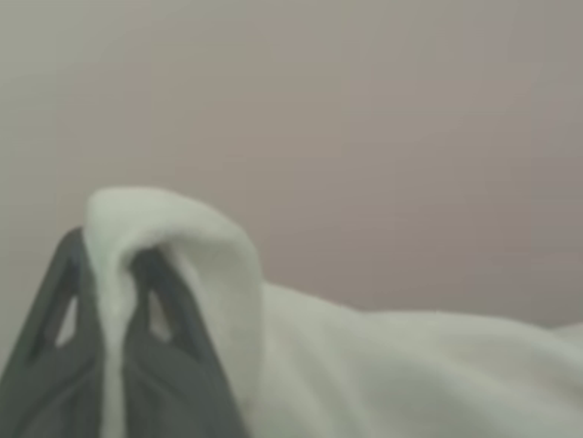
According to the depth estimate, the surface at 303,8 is 29cm from the camera.
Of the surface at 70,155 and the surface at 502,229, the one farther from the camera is the surface at 502,229.
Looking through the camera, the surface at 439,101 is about 33cm away.
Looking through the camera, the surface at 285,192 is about 33cm away.
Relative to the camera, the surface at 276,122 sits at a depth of 31cm.
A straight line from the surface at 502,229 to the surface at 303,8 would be 15cm long.
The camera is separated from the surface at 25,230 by 32cm.
